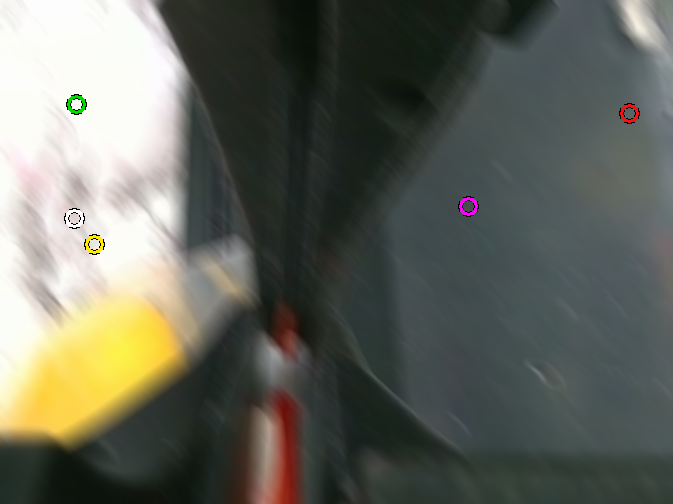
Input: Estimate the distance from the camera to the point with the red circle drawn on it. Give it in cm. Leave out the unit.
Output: 71.6
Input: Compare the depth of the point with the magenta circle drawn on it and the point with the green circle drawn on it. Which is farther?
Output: point with the magenta circle drawn on it
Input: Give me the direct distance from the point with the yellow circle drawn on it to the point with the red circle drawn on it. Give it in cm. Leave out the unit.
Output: 56.7
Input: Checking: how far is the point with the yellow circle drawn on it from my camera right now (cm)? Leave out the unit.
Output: 38.8
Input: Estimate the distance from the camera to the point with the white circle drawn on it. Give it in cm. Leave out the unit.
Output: 38.7
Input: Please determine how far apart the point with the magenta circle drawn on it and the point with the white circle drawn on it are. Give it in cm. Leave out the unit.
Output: 30.2
